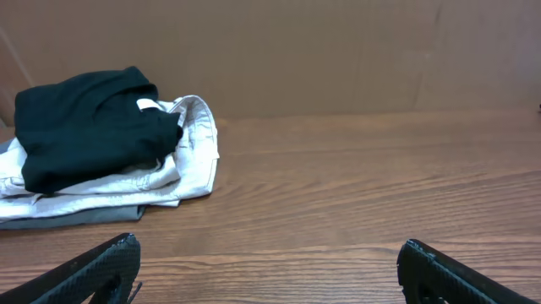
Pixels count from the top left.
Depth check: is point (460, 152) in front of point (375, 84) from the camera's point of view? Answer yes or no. Yes
